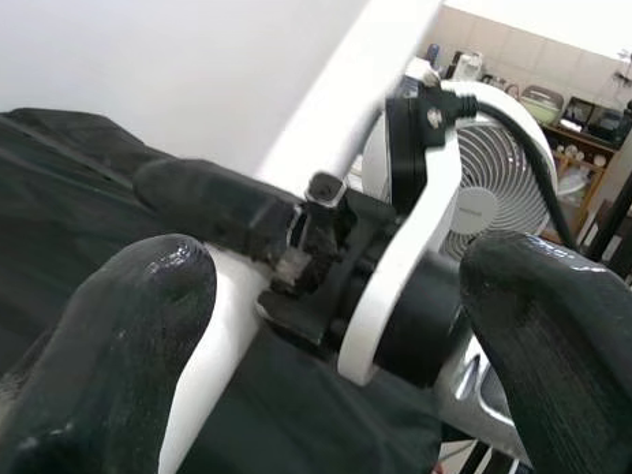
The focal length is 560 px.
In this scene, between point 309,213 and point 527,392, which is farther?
point 309,213

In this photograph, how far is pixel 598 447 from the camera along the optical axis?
0.07m

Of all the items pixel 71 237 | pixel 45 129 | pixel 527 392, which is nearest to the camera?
pixel 527 392

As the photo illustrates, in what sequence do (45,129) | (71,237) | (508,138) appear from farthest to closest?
(45,129)
(71,237)
(508,138)

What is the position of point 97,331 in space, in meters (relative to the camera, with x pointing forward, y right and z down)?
(0.065, -0.026, 0.011)

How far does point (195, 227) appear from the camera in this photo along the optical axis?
193 millimetres

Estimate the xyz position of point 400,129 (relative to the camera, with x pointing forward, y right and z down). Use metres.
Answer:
(0.185, 0.028, -0.036)

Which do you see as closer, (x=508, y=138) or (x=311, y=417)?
(x=508, y=138)

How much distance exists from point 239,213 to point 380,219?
4.6cm

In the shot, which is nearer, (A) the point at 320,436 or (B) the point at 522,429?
(B) the point at 522,429

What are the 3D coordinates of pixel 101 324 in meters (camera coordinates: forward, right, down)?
(0.066, -0.026, 0.011)

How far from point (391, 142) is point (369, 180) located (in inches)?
1.28

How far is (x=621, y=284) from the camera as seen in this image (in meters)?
0.07

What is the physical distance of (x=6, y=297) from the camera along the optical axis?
35.3 cm

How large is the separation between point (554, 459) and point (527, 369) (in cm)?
1.2

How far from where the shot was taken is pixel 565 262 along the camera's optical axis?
78 millimetres

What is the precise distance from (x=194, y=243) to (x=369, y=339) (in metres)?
0.08

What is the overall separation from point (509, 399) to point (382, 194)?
12.2 cm

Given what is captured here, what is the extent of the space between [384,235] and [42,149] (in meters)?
0.56

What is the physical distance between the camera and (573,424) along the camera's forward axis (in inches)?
2.81

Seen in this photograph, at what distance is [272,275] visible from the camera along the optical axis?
189 mm

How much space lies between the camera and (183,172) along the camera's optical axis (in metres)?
0.20

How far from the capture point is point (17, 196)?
0.49 meters
